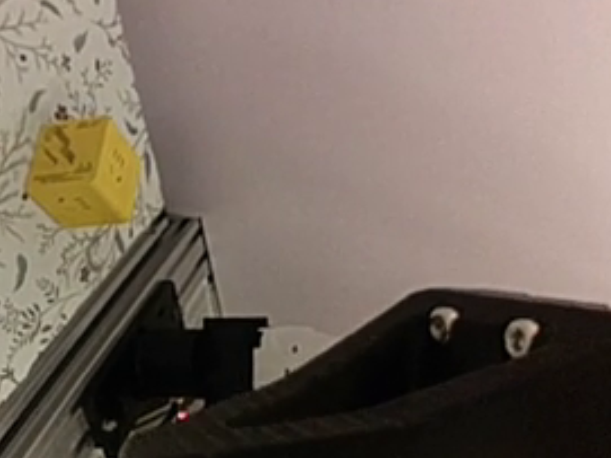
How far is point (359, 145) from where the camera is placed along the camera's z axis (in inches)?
30.63

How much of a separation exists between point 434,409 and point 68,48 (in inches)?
22.20

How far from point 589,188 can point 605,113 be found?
0.269 feet

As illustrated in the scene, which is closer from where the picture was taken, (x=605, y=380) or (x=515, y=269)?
(x=605, y=380)

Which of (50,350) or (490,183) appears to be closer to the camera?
(50,350)

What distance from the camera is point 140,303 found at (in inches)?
27.23

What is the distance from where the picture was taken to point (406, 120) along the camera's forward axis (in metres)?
0.76

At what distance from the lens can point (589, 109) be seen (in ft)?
2.35

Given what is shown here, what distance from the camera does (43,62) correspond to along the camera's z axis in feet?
1.82

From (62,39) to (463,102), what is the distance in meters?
0.38

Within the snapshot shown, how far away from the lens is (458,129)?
29.65 inches

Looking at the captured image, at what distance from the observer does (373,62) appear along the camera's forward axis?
28.86 inches

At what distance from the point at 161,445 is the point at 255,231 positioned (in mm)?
753

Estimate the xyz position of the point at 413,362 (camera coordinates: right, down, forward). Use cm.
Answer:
(2.0, 2.4, 13.9)

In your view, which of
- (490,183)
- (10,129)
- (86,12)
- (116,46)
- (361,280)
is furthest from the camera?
(361,280)

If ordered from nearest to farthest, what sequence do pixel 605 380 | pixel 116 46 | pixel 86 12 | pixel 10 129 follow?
pixel 605 380 < pixel 10 129 < pixel 86 12 < pixel 116 46

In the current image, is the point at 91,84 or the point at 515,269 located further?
the point at 515,269

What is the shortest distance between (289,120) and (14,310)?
37.1cm

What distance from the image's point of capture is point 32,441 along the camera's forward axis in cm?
50.5

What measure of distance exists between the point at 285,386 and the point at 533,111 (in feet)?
2.17

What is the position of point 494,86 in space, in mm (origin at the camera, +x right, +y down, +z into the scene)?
(184, -138, 724)

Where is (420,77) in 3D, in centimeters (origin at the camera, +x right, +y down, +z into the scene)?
(11.2, -14.6, 73.4)

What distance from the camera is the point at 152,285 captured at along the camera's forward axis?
0.72 m
